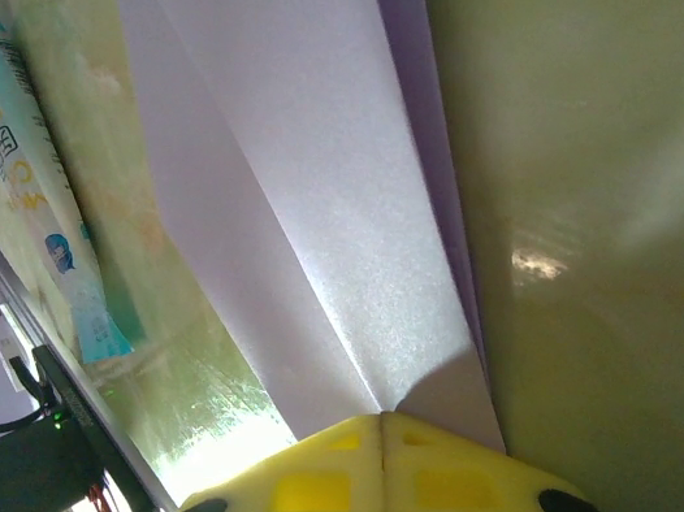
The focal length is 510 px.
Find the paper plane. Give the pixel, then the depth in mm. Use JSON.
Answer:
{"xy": [319, 187], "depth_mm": 88}

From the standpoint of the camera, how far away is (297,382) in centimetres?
11.7

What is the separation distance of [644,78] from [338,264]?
0.057 m

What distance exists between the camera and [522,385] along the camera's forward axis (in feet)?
0.226

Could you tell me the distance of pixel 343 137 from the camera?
0.259 ft

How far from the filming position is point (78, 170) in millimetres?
198

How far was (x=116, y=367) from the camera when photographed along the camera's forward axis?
251 millimetres

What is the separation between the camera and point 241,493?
2.63 inches

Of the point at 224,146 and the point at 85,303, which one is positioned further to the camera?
the point at 85,303

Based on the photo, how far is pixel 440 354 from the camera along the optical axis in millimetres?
78

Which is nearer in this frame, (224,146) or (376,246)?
(376,246)

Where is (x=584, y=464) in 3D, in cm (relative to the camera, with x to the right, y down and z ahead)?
(3.2, 2.7, 6.5)

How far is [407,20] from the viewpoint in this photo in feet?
0.207

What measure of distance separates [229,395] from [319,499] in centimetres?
8.5

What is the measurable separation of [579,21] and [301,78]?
0.149 ft

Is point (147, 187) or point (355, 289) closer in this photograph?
point (355, 289)

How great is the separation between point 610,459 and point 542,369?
13 millimetres

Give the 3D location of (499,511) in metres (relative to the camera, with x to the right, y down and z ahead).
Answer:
(0.019, 0.030, 0.060)
